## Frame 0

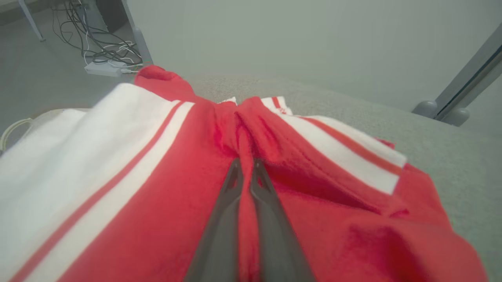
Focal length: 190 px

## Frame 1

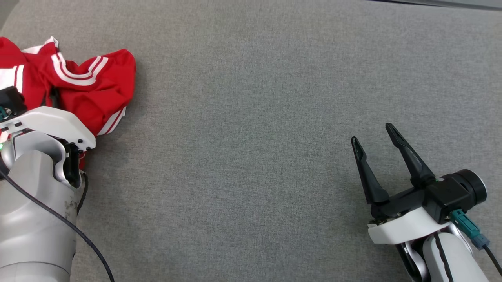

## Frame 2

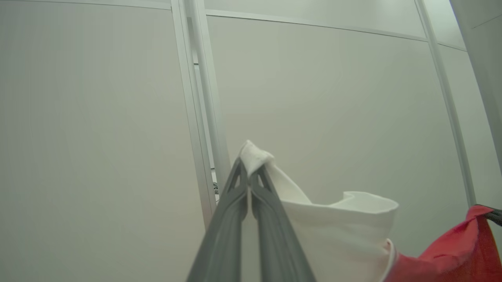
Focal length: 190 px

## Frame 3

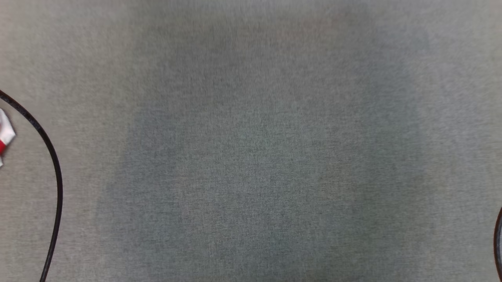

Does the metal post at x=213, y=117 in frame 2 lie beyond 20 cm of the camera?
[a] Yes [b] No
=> a
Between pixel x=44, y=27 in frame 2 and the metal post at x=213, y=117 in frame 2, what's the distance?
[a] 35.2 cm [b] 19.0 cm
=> a
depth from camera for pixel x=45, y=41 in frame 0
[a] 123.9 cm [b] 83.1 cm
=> a
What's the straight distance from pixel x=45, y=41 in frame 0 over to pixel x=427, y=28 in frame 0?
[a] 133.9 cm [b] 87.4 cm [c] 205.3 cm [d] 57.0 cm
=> c
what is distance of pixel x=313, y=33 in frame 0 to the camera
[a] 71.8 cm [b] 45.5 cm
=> b
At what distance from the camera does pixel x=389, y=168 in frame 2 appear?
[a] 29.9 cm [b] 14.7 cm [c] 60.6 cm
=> c
